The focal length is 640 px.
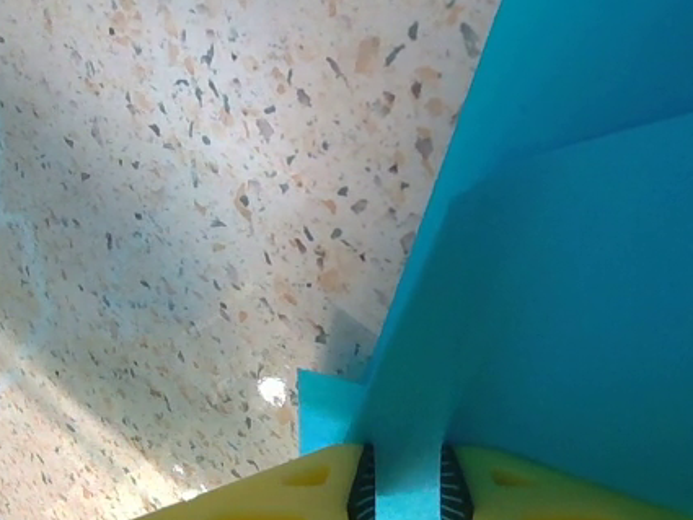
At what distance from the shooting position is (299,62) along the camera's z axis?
0.09 m

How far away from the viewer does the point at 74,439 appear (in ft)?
0.65

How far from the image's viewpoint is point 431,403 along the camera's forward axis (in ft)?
0.30

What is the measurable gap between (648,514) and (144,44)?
0.10 m

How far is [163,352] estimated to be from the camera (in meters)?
0.14

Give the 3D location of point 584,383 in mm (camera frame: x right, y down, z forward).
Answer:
(28, 15, 75)

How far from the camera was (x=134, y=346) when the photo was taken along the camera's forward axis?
153 mm

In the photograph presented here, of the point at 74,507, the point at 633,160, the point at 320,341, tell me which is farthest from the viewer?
the point at 74,507

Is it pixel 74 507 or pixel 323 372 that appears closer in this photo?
pixel 323 372

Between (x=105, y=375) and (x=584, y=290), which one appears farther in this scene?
(x=105, y=375)

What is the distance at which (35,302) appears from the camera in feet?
0.59

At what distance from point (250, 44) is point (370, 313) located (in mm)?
44

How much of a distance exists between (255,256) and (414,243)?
0.114 ft

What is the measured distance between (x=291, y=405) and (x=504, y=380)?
52 millimetres

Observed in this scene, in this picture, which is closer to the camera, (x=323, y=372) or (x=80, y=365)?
(x=323, y=372)

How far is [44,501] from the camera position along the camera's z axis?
0.24 m

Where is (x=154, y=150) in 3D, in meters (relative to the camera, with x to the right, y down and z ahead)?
(-0.035, -0.020, 0.119)

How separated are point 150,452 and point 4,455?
11.6cm

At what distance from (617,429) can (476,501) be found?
1.9 cm

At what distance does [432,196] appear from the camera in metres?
0.08

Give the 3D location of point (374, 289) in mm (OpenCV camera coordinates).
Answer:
(4, 4, 97)

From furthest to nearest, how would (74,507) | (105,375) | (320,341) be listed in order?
(74,507), (105,375), (320,341)

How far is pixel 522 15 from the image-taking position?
0.07 m
